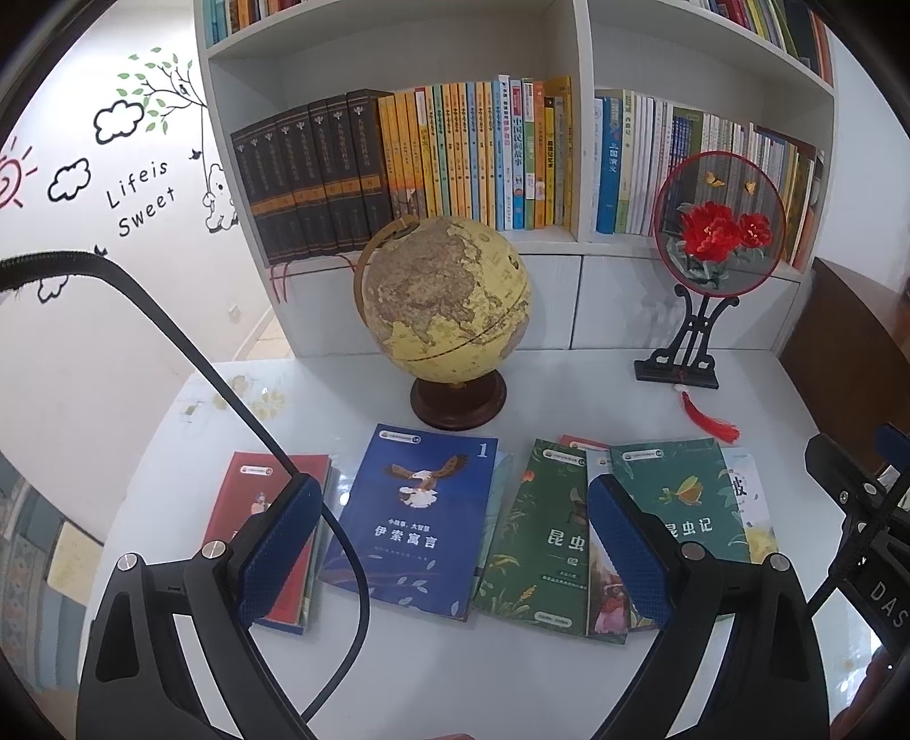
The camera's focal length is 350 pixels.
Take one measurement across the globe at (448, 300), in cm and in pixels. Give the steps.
True size ≈ 17.0 cm
Edges: (378, 343), (520, 258)
Size in the image = √((520 − 378)² + (343 − 258)²) = 165 px
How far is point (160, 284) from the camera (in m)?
1.186
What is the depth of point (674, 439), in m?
0.413
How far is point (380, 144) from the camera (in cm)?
38.4
